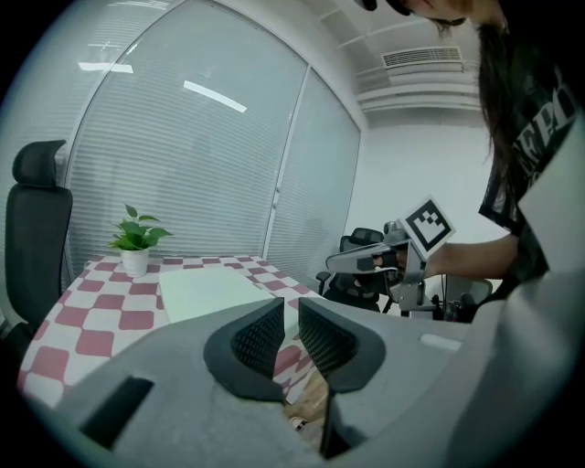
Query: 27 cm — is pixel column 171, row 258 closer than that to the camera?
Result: No
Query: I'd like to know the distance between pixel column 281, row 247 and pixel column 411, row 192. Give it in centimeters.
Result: Approximately 157.3 cm
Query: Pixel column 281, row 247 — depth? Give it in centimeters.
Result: Approximately 99.1 cm
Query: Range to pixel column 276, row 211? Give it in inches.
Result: Approximately 35.5 in
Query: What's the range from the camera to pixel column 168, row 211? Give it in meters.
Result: Approximately 0.488 m
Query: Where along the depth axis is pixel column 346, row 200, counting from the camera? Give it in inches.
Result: Approximately 61.0 in
